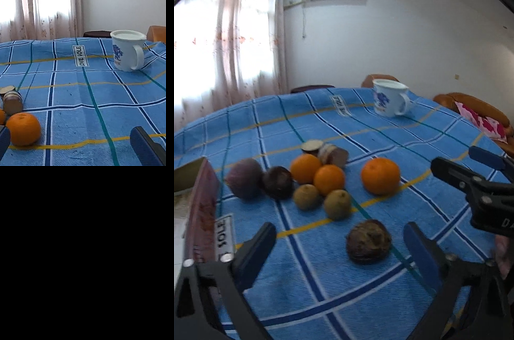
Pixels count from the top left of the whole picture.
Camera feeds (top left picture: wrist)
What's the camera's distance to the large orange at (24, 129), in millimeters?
154 millimeters
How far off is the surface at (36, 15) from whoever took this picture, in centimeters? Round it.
152 centimeters
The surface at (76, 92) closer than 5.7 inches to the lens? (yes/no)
no
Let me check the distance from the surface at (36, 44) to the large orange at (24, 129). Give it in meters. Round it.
0.36 meters
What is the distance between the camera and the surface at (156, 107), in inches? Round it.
9 inches
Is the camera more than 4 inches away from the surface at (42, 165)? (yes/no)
yes
